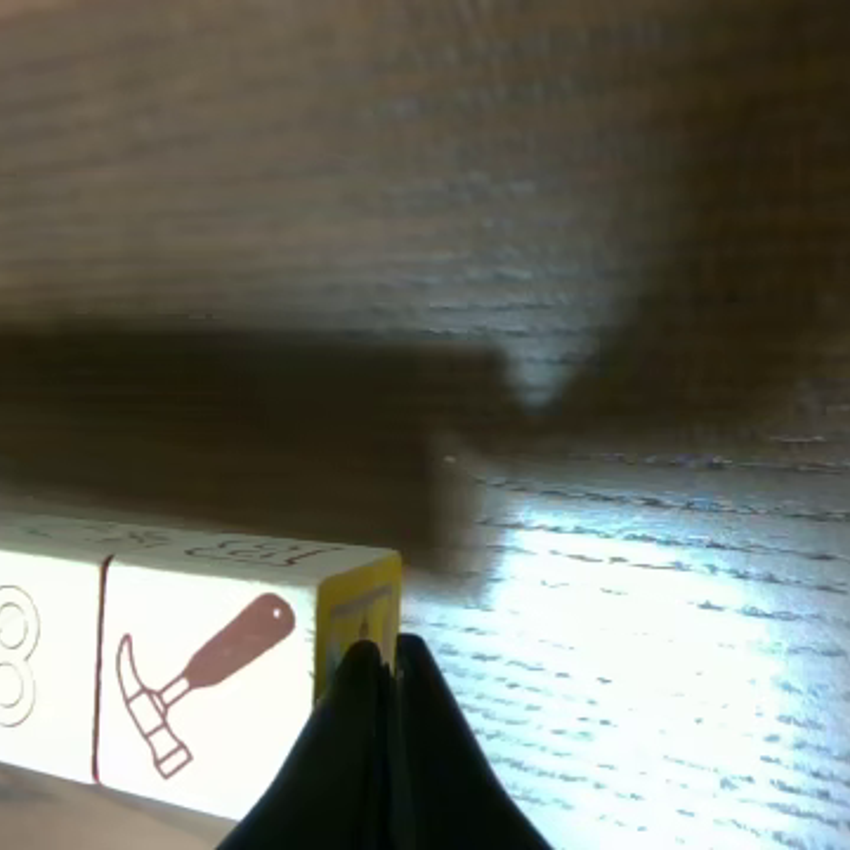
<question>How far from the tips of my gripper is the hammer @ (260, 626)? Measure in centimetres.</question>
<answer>roughly 1.9 cm</answer>
